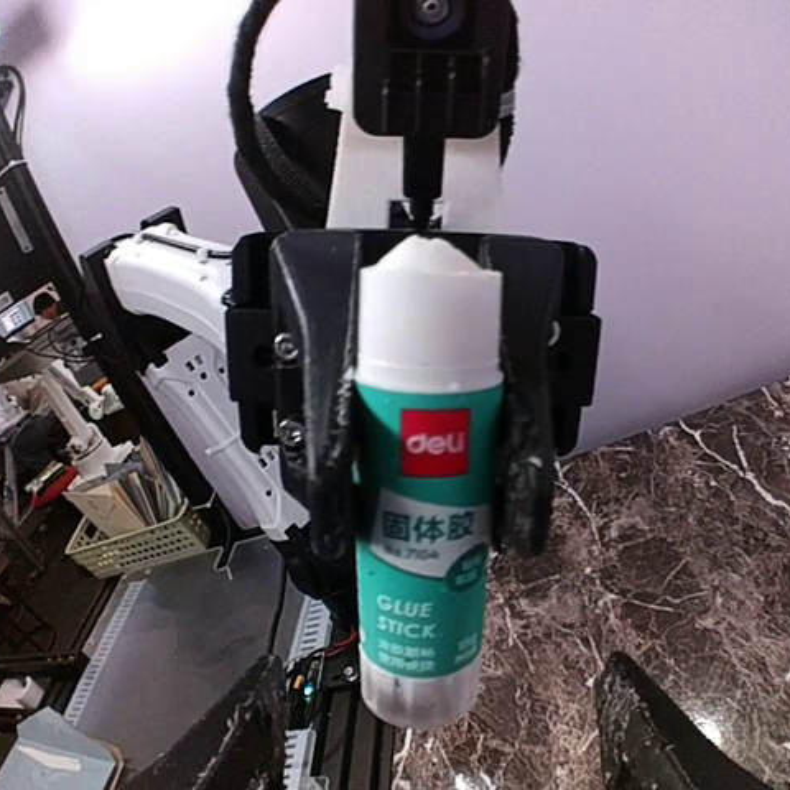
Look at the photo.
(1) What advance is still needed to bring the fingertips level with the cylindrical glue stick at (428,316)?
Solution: roughly 1 cm
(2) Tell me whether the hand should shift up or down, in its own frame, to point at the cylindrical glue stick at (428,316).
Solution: up
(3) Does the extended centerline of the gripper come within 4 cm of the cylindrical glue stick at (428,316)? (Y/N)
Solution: N
